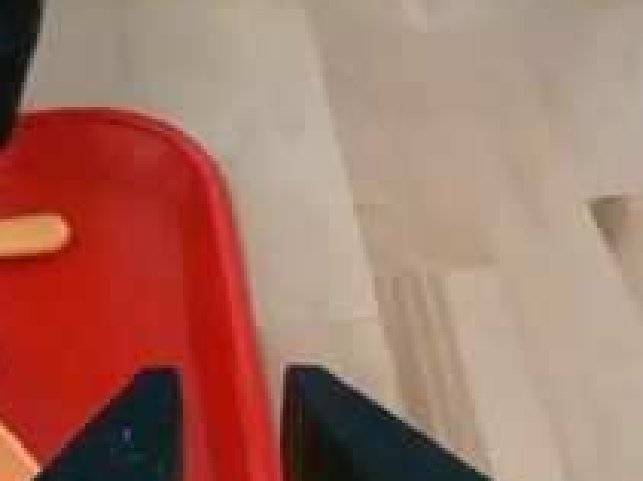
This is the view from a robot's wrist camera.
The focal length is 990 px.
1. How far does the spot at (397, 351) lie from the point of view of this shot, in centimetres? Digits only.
37.0
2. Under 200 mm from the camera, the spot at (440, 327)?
no
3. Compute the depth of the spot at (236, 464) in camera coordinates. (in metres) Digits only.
0.320
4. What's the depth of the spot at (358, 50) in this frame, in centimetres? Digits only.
49.1
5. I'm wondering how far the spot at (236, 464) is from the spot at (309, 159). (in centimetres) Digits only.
16.1
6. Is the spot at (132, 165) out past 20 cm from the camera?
yes
